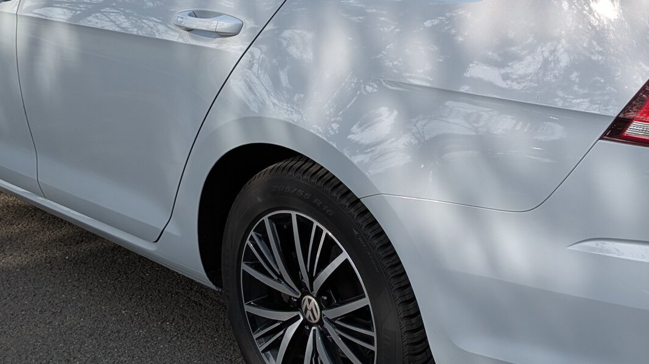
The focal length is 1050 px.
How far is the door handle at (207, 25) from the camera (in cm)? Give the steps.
Opposite edges: (173, 18), (241, 28)
Physical size: about 14.4 cm
Apparent size = sqrt((241 - 173)^2 + (28 - 18)^2) = 69 px
Distance = focal length * physical size / apparent size = 1050 * 14.4 / 69 = 219.1 cm
